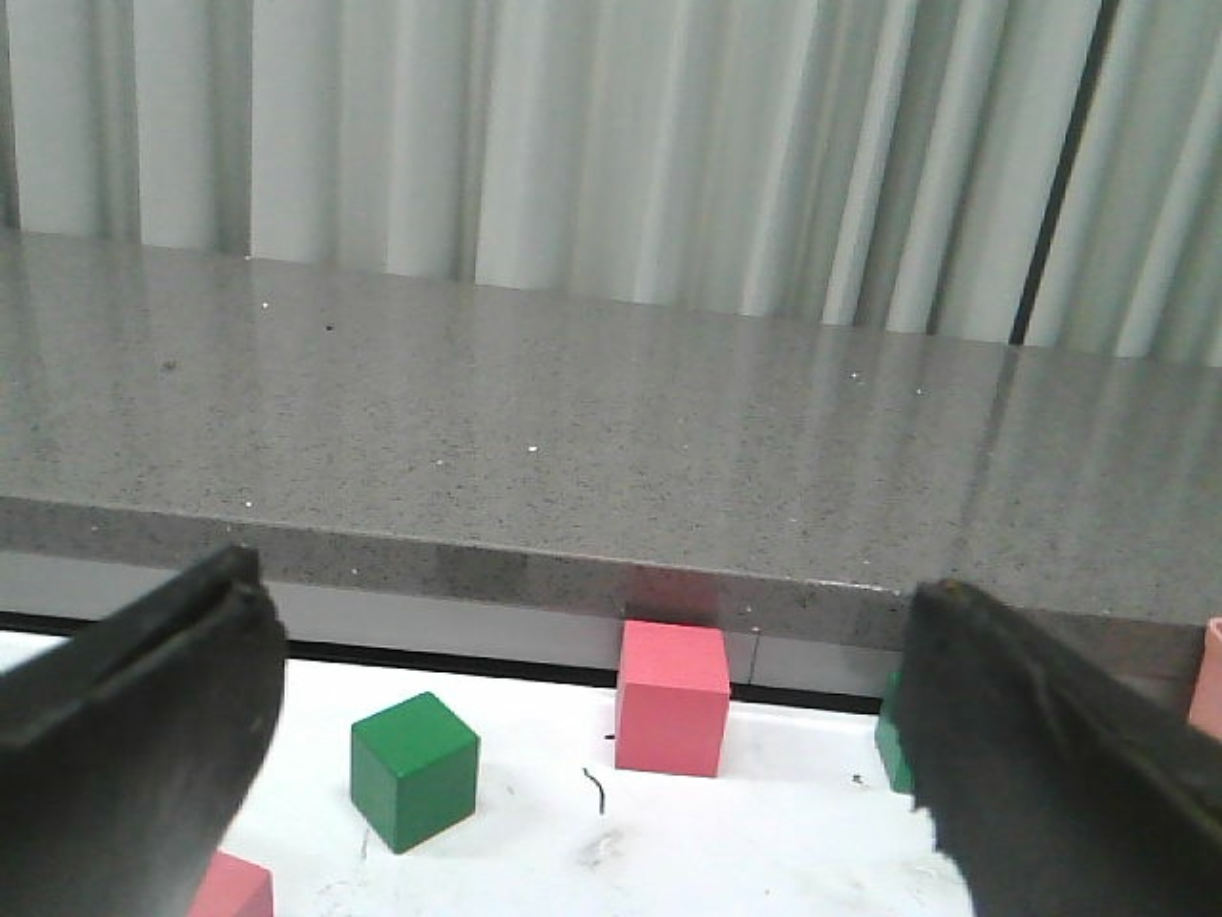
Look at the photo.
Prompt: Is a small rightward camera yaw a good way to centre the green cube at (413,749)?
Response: no

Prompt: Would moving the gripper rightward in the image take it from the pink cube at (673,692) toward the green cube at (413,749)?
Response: no

